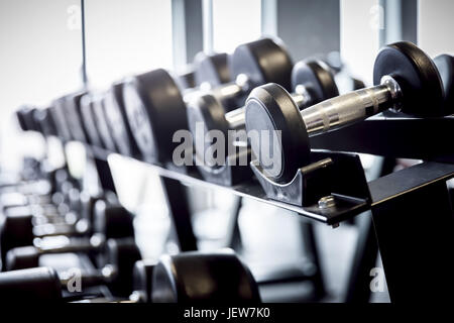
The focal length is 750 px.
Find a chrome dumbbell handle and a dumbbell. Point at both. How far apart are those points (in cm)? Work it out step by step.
Chrome dumbbell handle: pixel (351, 107), depth ≈ 82.2 cm
Dumbbell: pixel (297, 126), depth ≈ 76.1 cm
Offset in the image plane ≈ 6.9 cm
Depth offset = 82.2 − 76.1 = 6.1 cm
Total distance = √(offset in the image plane² + depth offset²) = √(6.9² + 6.1²) = 9.2 cm
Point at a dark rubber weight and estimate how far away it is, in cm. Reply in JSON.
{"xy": [203, 280], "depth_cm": 98.2}
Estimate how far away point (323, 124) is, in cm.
80.6
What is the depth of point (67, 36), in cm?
129.5
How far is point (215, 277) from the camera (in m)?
0.986
